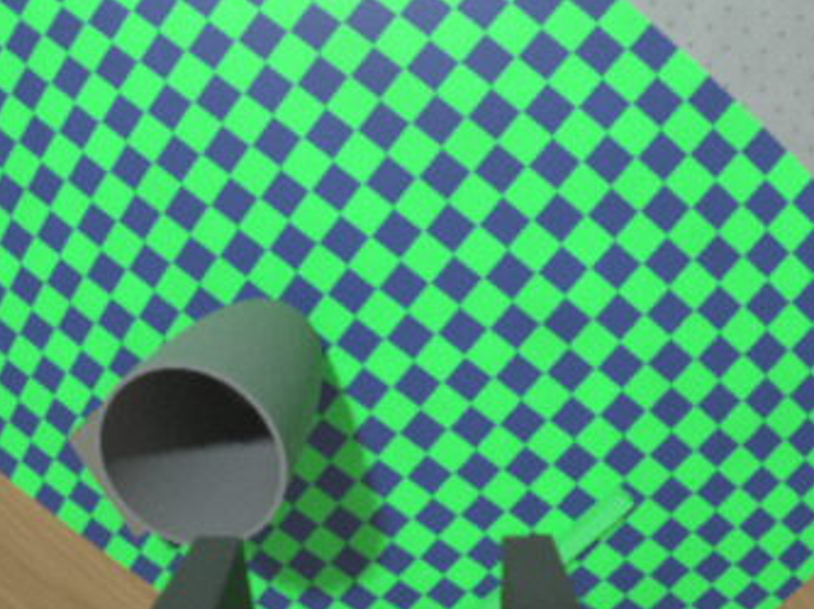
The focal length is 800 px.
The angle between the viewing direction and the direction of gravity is 16°.
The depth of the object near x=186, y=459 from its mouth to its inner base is 4 inches.
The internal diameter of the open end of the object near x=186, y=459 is 3 inches.
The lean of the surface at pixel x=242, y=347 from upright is 1°.
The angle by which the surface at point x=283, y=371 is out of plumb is 2°.
